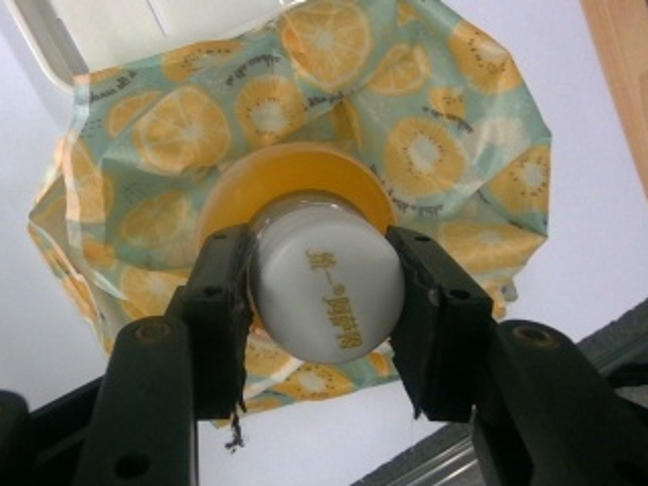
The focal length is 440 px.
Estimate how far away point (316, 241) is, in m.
0.088
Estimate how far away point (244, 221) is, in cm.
12.8
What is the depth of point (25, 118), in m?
0.272
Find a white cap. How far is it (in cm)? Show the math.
Position in the image: (325, 274)
Opposite edges: (328, 205), (328, 361)
Apparent size = 361 − 205 = 156 px
Real size ≈ 3.3 cm
Depth = focal length × real size / apparent size = 440 × 3.3 / 156 = 9.3 cm
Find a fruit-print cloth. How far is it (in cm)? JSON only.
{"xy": [375, 75], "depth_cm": 25.0}
